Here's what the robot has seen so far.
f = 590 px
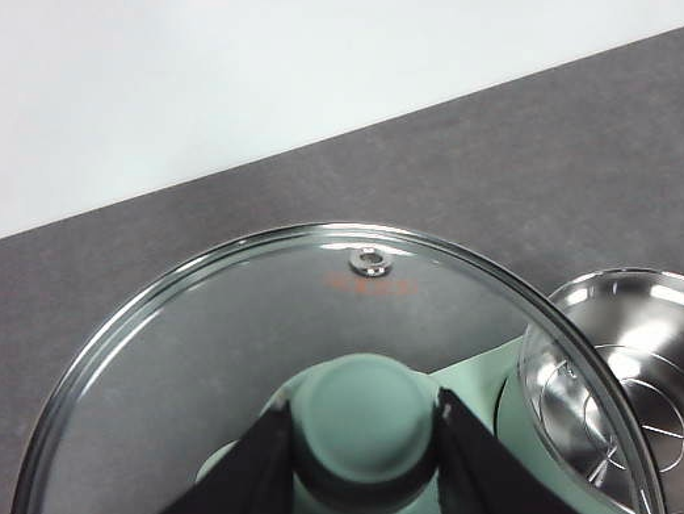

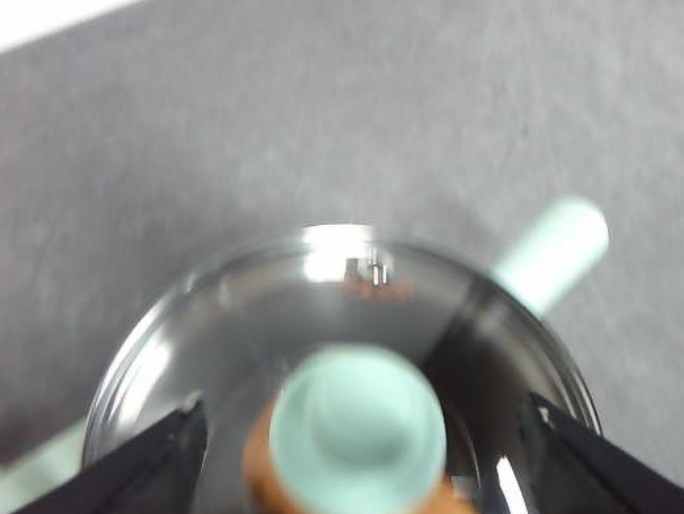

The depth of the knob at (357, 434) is 14.2 centimeters.
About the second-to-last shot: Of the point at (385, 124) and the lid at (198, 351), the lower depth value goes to the lid at (198, 351).
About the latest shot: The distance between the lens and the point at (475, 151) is 43.9 centimeters.
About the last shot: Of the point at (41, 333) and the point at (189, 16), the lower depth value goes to the point at (41, 333).
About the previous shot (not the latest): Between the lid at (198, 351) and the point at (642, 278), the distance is 29.1 centimeters.
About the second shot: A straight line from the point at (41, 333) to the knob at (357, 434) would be 26.5 centimeters long.
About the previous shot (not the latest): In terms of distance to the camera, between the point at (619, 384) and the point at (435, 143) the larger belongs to the point at (435, 143).
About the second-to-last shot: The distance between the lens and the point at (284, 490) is 10.8 centimeters.
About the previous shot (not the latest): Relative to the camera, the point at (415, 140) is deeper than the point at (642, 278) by 28.6 centimeters.
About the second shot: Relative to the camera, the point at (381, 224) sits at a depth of 40.0 centimeters.
